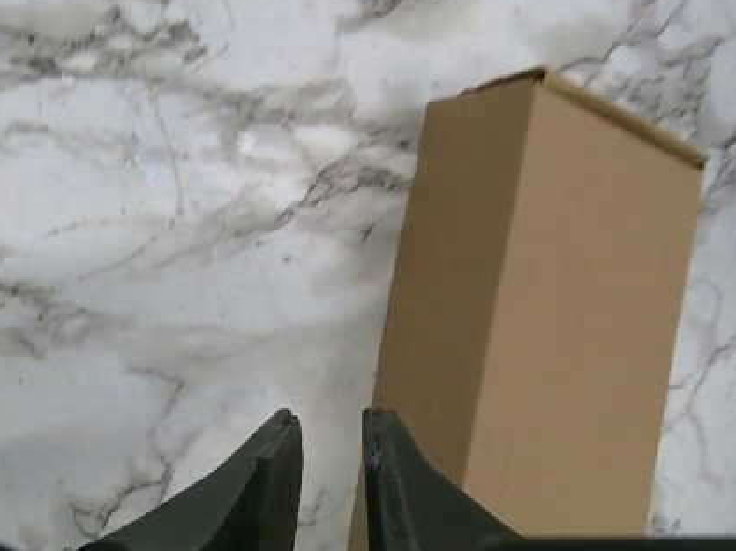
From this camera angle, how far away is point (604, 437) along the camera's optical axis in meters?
0.238

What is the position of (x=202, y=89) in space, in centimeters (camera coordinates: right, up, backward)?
(-5.1, 5.7, -22.0)

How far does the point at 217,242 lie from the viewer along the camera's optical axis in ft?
0.726

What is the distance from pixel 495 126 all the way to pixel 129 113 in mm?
114

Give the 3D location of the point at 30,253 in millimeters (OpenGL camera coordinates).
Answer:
(-94, 6, -193)

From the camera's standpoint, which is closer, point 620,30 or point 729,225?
point 620,30

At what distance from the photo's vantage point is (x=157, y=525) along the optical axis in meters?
0.081

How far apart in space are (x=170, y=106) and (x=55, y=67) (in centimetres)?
3.3

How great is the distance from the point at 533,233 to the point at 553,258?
1.2 centimetres

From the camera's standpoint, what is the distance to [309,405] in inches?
9.33

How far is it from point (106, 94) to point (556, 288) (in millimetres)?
150

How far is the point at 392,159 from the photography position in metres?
0.256

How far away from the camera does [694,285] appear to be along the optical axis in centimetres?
34.7

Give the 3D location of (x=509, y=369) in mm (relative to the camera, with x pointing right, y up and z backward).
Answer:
(44, -30, -216)

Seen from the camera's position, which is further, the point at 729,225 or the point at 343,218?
the point at 729,225

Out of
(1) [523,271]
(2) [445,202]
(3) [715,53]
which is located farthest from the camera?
(3) [715,53]

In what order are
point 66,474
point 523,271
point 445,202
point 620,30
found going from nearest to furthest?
point 66,474 → point 523,271 → point 445,202 → point 620,30

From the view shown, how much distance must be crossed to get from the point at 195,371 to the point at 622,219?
6.04 inches

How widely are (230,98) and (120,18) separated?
0.125 feet

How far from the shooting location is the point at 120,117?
0.679 feet

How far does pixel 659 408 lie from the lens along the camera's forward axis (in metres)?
0.253

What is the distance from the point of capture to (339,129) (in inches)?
9.62

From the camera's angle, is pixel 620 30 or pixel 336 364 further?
pixel 620 30
